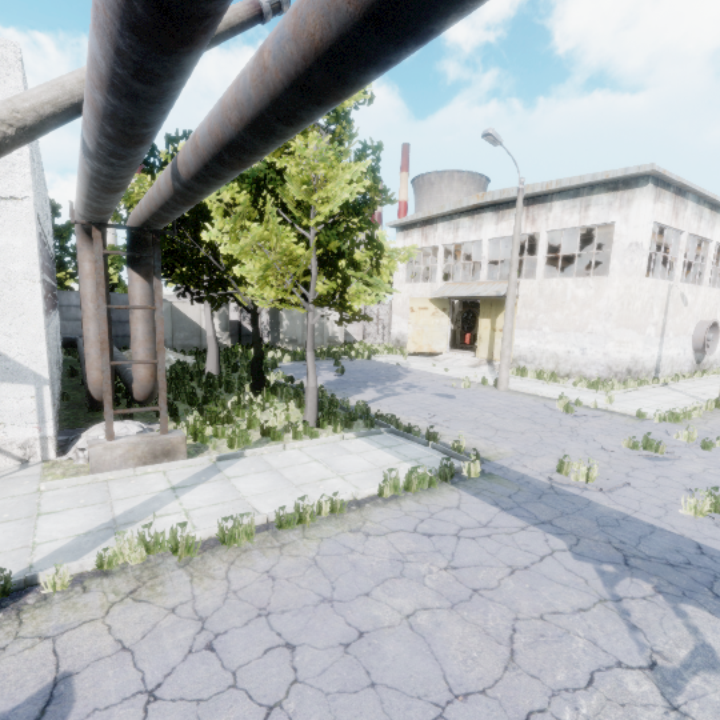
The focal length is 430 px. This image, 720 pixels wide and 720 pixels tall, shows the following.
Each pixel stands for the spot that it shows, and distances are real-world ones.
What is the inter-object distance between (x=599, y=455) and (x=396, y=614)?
8.08 metres

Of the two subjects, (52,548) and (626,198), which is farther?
(626,198)

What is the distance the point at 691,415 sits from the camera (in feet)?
48.0

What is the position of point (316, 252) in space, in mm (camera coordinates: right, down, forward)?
(-1254, -3103, 12682)

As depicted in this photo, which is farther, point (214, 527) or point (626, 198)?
point (626, 198)

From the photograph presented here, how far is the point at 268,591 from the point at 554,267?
161 ft

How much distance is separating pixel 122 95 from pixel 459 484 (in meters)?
7.86

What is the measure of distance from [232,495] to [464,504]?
4.23m

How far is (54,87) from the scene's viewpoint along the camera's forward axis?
164 inches

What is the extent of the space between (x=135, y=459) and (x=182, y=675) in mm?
5669

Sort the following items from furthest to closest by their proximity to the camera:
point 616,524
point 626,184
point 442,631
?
point 626,184, point 616,524, point 442,631

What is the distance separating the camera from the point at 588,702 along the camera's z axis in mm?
3710

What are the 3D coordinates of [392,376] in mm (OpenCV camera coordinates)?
(1691, 912, 21761)

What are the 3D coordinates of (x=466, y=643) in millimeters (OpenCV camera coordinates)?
(1127, 3015, 4367)

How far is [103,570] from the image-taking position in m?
5.46

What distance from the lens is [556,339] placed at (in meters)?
23.5

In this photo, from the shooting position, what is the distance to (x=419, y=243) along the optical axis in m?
32.6

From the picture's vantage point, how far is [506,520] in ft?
23.1

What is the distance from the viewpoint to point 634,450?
11.1 m

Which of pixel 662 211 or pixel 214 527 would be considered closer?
pixel 214 527

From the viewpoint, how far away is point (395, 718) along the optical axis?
3.53 meters

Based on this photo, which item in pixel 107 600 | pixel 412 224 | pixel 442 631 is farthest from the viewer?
pixel 412 224

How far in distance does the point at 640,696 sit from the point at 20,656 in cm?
592
